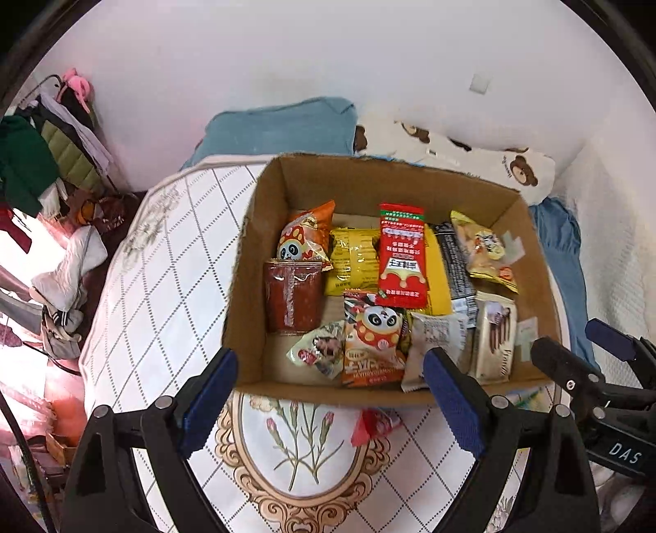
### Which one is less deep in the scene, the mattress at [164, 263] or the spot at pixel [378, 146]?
The closer one is the mattress at [164, 263].

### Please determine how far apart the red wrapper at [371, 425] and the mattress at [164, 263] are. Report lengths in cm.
~34.8 cm

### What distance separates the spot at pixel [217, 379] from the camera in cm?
Depth: 8.8 cm.

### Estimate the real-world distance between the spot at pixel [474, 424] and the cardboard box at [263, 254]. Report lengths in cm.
25.7 cm or so.

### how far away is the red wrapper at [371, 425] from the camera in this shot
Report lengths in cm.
Approximately 23.8 cm.

